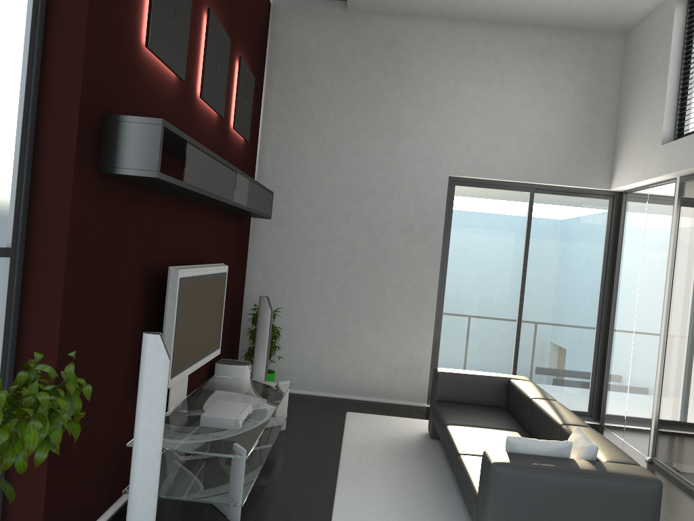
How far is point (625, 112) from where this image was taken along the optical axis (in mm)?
6667

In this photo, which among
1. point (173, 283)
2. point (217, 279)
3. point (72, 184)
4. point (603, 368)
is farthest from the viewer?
point (603, 368)

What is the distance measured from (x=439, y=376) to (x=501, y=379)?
586mm

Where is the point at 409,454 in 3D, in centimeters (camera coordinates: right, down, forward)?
(54, 168, 519)

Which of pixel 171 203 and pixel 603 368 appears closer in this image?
pixel 171 203

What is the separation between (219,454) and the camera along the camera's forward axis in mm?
3586

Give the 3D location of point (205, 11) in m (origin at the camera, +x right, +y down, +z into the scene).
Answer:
(-1.08, -1.89, 4.56)

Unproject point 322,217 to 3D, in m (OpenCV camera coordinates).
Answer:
(-0.28, -0.50, 7.02)

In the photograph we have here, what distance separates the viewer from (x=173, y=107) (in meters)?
4.06

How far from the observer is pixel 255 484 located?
4250 mm

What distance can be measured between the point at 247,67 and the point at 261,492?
3.91 meters

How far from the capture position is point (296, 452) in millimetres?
5012

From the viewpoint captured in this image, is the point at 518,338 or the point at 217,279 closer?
the point at 217,279

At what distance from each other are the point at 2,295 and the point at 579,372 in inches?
245

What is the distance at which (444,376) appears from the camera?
5671mm

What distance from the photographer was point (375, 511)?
3972mm

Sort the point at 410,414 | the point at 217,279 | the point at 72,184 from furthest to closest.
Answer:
the point at 410,414
the point at 217,279
the point at 72,184

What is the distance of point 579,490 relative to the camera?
3.15 m

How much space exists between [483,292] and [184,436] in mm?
4240

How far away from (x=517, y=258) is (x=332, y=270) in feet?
7.13

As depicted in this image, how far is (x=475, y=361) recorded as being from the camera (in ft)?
23.2

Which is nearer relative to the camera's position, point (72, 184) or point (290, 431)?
point (72, 184)

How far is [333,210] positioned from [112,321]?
12.8 feet
